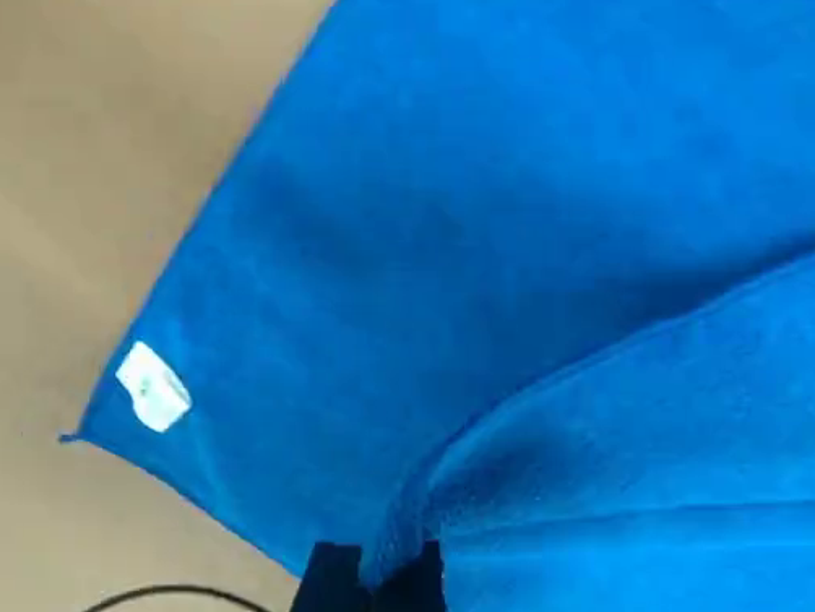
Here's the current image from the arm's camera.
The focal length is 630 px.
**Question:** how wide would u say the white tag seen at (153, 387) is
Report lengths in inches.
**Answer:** 1.3 inches

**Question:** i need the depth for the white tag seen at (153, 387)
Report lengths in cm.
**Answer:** 26.7 centimeters

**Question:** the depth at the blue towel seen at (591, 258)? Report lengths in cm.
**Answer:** 21.6 centimeters

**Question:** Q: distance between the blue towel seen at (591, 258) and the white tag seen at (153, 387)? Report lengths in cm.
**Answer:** 18.5 centimeters

